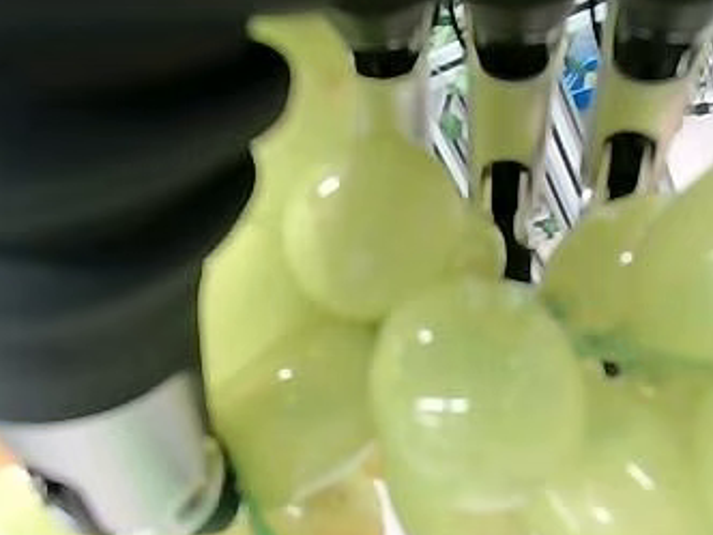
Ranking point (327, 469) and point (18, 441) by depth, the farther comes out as point (327, 469).
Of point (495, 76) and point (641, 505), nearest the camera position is point (641, 505).
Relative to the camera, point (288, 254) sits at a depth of 117 mm.
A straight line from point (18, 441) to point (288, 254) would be 54 mm long.
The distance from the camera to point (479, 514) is 98 mm.
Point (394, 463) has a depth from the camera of 100 mm.
